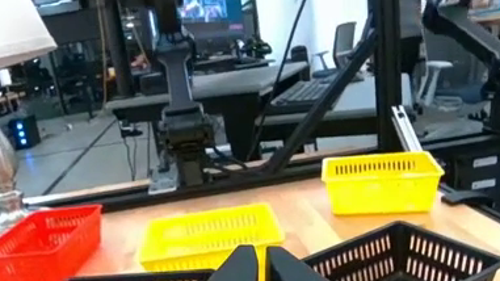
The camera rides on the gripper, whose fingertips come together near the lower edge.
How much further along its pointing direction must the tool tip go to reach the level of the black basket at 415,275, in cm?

Estimated 26.6 cm.

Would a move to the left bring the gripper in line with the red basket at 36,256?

Yes

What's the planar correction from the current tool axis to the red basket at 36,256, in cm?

The alignment correction needed for the red basket at 36,256 in the gripper's frame is 22.1 cm to the left and 17.7 cm down.

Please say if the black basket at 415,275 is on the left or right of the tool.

Looks like right.

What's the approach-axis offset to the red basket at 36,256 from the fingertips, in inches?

I'd say 13.3 in.

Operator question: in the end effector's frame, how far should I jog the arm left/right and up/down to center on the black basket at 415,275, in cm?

You'd move 18.1 cm to the right and 15.8 cm down.

